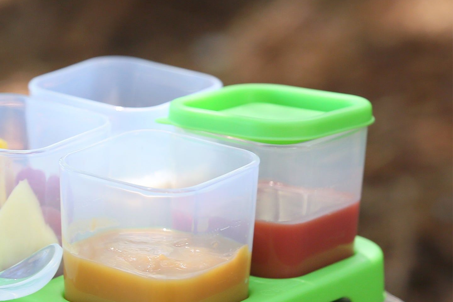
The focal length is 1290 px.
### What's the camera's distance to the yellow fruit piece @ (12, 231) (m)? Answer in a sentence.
The yellow fruit piece @ (12, 231) sits about 0.463 m away.

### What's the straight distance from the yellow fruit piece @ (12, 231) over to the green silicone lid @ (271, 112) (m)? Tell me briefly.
Straight line: 0.110 m.

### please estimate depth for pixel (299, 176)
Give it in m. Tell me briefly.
Somewhere near 0.472 m.

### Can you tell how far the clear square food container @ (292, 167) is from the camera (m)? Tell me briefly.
Approximately 0.470 m.

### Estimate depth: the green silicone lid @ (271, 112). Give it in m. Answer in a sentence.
It's roughly 0.492 m from the lens.

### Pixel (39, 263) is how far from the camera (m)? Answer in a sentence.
The depth is 0.459 m.

